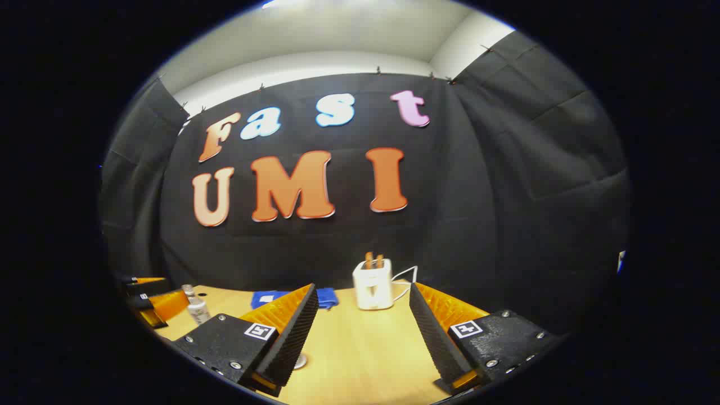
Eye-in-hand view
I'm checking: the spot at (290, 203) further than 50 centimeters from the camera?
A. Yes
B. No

A.

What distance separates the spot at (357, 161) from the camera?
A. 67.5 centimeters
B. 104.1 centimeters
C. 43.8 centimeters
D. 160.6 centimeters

A.

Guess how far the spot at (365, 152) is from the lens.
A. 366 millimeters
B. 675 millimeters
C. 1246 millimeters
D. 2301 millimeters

B.

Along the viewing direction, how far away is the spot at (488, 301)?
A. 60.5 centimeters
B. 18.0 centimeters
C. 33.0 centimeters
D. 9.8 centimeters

A.

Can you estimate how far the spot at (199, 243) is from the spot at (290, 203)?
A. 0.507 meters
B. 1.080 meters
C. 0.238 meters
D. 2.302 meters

A.

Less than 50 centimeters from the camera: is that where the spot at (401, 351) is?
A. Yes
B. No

A.

